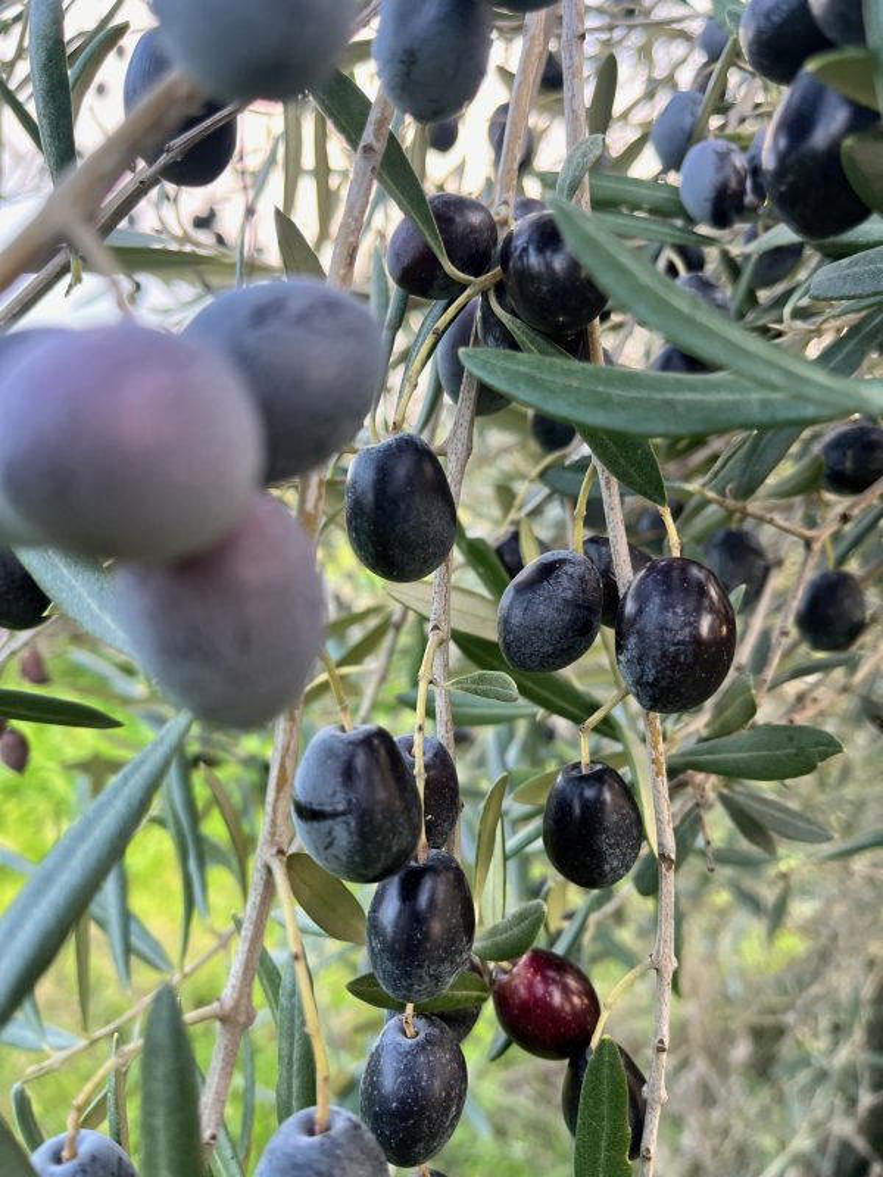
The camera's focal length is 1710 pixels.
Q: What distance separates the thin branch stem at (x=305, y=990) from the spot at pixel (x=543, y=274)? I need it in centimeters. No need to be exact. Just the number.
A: 11
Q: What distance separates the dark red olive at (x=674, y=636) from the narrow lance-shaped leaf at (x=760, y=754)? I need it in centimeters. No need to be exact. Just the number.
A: 7
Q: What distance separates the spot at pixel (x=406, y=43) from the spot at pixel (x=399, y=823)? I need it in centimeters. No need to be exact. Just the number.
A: 11
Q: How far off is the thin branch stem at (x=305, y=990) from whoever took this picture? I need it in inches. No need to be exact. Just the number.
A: 8
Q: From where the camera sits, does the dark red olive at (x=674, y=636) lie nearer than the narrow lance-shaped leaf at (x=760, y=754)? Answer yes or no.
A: yes
